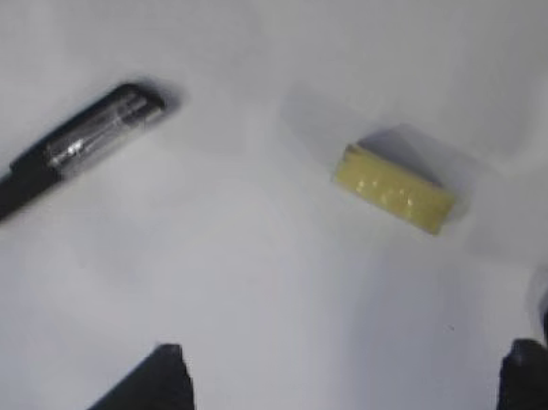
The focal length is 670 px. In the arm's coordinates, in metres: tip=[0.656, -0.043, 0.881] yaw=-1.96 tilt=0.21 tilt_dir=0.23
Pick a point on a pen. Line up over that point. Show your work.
Pen: pixel (78, 144)
Spot straight below the gripper: (370, 235)
Error right in the picture ≈ -0.087 m
Error up in the picture ≈ 0.027 m
Picture right, in the arm's axes = (cos(yaw), sin(yaw)) = (cos(-1.96), sin(-1.96)) = (-0.379, -0.925)
Picture up, in the arm's axes = (-sin(yaw), cos(yaw)) = (0.925, -0.379)
Move = error right × picture right + error up × picture up = -0.087 × (-0.379, -0.925) + 0.027 × (0.925, -0.379) = (0.058, 0.070) m
Goal = tip + move = (0.656, -0.043) + (0.058, 0.070) = (0.714, 0.027) m
Length of the move = √(0.058² + 0.070²) = 0.091 m
Already lined up (within 0.02 m)? 0.091 ≥ 0.02, so no
